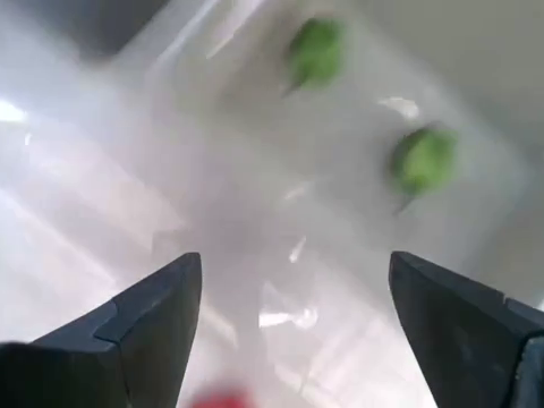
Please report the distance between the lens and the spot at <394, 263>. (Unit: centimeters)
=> The depth is 10.4 centimeters.
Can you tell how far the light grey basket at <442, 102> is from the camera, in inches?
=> The camera is 8.6 inches from the light grey basket at <442, 102>.
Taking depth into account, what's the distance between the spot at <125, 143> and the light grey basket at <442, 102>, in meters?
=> My estimate is 0.185 meters.
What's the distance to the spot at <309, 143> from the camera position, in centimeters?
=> 21.2 centimeters or so.
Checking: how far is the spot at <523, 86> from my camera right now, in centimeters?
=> 18.2 centimeters.
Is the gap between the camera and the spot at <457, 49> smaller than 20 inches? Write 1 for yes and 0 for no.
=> 1
